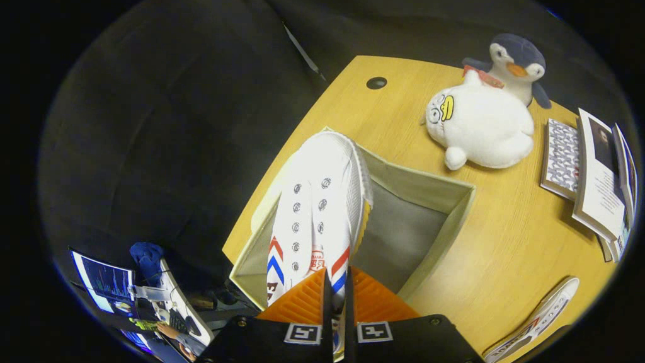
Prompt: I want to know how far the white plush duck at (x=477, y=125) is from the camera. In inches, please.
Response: 9.1 inches.

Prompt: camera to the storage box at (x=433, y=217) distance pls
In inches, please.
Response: 11.8 inches.

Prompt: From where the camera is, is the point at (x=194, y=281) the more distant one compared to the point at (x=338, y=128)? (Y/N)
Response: Y.

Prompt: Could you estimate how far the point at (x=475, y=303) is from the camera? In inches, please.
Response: 8.1 inches.

